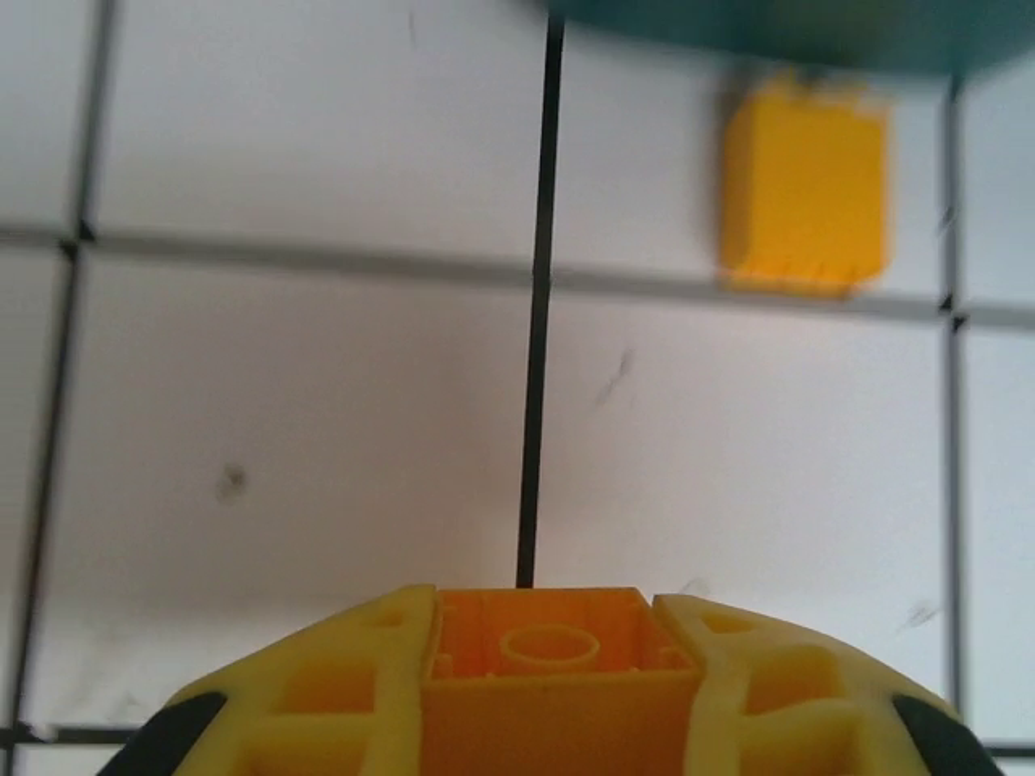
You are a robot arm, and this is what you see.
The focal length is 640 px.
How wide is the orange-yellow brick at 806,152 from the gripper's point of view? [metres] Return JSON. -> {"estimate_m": 0.034}
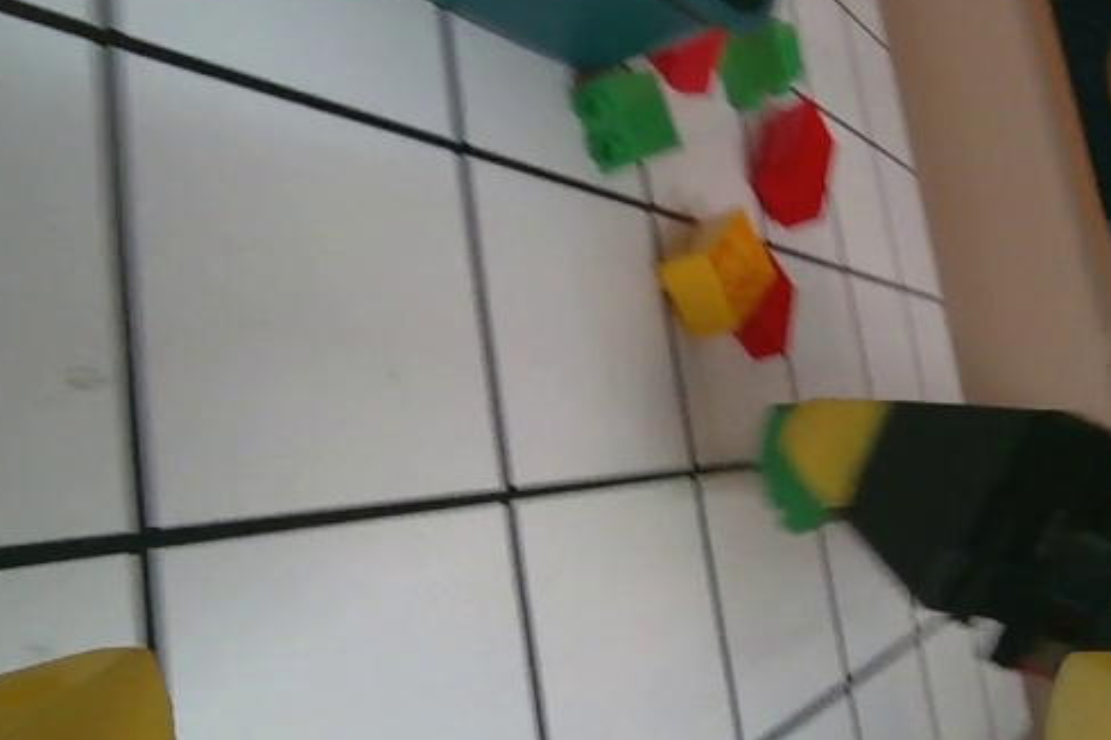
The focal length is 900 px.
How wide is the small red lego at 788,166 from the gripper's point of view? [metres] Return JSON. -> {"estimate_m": 0.036}
